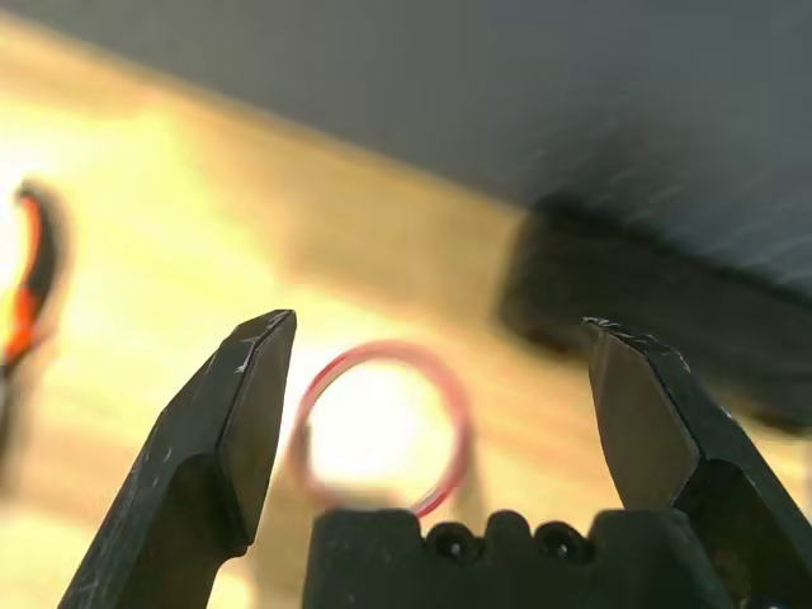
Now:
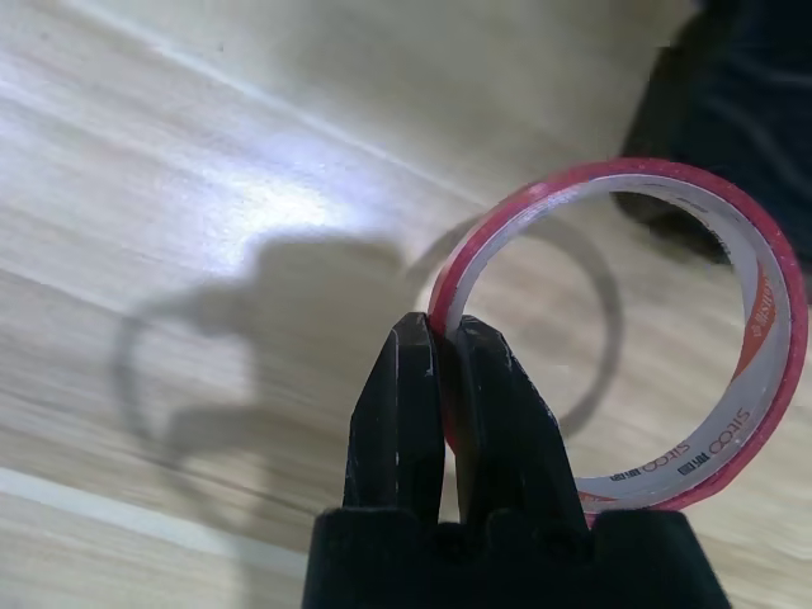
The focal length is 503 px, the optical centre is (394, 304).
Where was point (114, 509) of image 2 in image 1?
hidden
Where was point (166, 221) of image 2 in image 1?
[183, 373]
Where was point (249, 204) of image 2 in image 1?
hidden
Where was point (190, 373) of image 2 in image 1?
hidden
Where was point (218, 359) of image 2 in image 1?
hidden
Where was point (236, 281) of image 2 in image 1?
hidden
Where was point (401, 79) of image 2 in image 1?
[334, 276]
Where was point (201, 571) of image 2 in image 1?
out of view
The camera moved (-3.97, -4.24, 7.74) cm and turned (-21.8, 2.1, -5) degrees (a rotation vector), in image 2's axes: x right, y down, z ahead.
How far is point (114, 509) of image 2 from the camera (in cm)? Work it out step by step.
In image 1: hidden, so can't triangulate
Estimated depth ≈ 15.9 cm
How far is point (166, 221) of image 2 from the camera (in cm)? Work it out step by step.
In image 1: (183, 373)
Lens distortion: small
With the camera's turn undone = (183, 373) rotated by (21.8, -2.1, 5) degrees = (158, 158)
Parallax in y = 158 − 221 = -63 px
Pixels from centre = 158 − 304 = -146 px
Depth = (focal length × move down − pixels from centre × move ahead) / parallax = (503 × (-4.24) − (-146) × 7.74) / (-63) = (-2132.72 − (-1130.04)) / (-63) = -1002.68 / (-63) = 15.9 cm
